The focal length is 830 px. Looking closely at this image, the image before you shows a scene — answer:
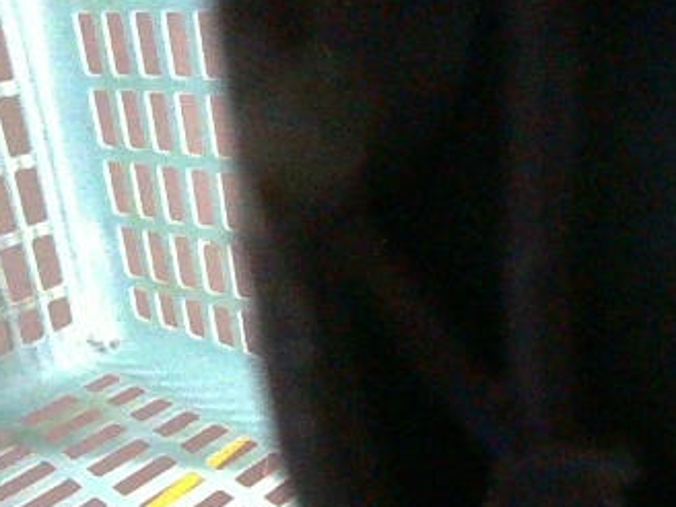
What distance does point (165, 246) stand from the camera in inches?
12.95

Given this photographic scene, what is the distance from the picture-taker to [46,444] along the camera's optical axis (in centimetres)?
30.5

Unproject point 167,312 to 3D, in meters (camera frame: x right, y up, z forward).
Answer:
(-0.068, -0.024, 0.338)

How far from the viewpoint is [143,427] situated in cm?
30.7

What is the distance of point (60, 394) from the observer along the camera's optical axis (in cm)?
33.1

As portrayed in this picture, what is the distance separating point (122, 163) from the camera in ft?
1.068

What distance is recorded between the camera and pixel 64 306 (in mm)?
343

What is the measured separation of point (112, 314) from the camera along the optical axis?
1.149ft

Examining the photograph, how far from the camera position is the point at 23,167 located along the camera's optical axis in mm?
323

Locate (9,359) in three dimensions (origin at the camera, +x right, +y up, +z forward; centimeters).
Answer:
(-12.7, -4.2, 33.0)

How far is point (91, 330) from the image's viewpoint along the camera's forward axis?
0.349m
